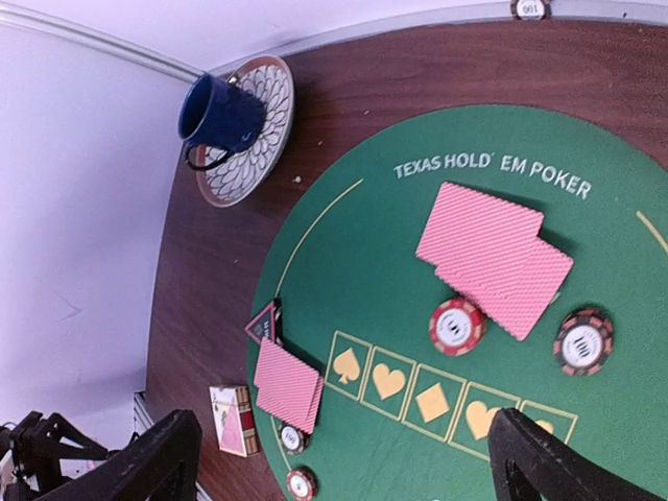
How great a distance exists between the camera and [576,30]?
206 mm

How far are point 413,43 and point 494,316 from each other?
268 millimetres

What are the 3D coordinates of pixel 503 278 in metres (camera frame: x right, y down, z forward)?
(0.114, 0.021, 0.228)

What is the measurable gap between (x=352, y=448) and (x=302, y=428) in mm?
59

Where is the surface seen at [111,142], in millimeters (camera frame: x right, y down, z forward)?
(-426, -196, 547)

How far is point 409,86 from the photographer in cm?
30.8

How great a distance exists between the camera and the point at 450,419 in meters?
0.247

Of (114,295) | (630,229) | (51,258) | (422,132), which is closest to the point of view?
(630,229)

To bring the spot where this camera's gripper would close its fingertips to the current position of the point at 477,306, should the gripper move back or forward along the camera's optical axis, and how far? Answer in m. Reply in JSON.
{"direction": "forward", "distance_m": 0.146}

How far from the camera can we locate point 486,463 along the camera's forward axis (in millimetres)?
222

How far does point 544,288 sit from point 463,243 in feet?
0.231

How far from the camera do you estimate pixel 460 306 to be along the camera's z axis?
0.240 meters

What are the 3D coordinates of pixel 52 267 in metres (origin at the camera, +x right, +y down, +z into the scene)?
(-0.541, 0.038, 0.516)

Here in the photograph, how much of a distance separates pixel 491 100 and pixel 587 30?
11.0 cm

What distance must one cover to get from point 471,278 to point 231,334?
0.324m

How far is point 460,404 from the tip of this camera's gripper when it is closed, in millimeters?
190

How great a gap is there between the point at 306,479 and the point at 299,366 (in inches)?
5.09

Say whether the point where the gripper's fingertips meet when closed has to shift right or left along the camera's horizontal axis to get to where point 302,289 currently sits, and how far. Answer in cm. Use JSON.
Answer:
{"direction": "left", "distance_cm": 4.0}

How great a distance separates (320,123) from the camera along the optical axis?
37.8 cm

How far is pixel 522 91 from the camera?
0.238 meters

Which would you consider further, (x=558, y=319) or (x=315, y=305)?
(x=315, y=305)

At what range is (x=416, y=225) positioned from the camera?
0.945 feet

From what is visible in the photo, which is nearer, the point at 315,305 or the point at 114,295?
the point at 315,305

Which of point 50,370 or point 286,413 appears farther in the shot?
point 50,370

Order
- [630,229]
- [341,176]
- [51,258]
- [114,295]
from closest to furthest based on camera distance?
[630,229]
[341,176]
[51,258]
[114,295]

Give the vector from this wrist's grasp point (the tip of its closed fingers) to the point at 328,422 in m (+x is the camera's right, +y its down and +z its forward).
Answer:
(-0.013, 0.119, 0.232)

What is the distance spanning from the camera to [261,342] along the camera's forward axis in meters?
0.381
